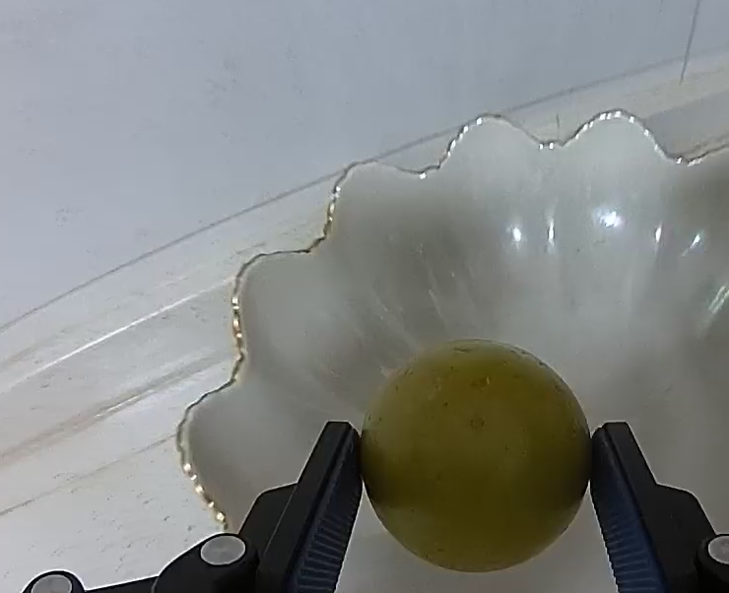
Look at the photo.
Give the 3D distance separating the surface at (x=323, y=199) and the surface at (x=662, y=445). approximately 18.1 centimeters
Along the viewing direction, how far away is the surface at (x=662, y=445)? approximately 22.2 centimeters
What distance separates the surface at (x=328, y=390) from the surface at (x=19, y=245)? approximately 14.0 centimeters
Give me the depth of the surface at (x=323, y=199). approximately 26.9 centimeters
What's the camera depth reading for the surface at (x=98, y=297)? approximately 25.0 centimeters
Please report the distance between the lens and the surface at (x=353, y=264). approximately 24.7 centimeters
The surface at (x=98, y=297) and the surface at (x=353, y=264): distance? approximately 11.5 centimeters
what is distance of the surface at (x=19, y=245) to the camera approximately 21.7 centimeters
